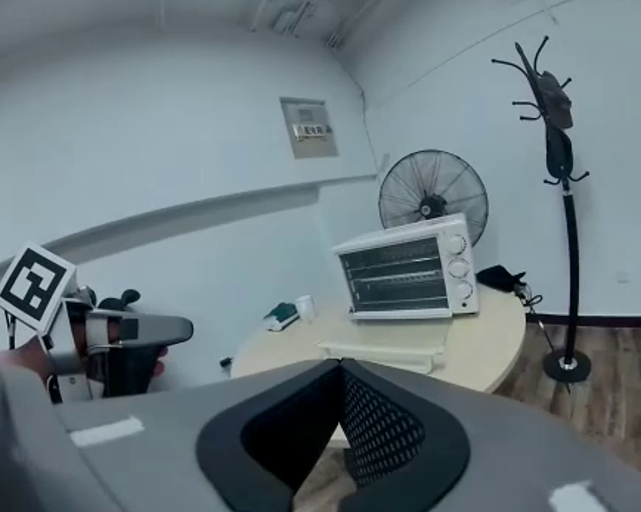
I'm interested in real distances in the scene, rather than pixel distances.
The vector from pixel (517, 207) to pixel (322, 198) has a length of 1.43 meters.
The photo places pixel (271, 106) at a depth of 1.51 meters.
Behind pixel (442, 344), at a greater camera distance, sits pixel (275, 176), by 1.05 meters.
